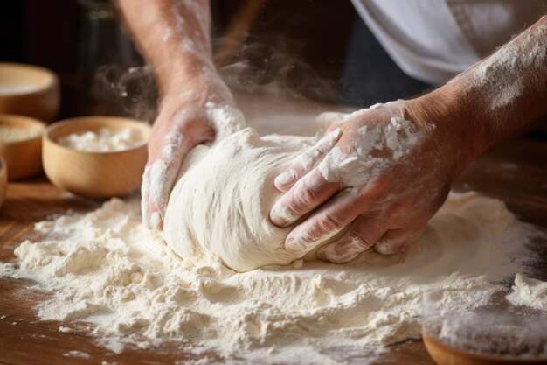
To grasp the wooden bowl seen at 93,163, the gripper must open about 0.12 meters.
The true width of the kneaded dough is 0.20 meters.
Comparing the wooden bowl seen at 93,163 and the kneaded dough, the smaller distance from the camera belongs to the kneaded dough.
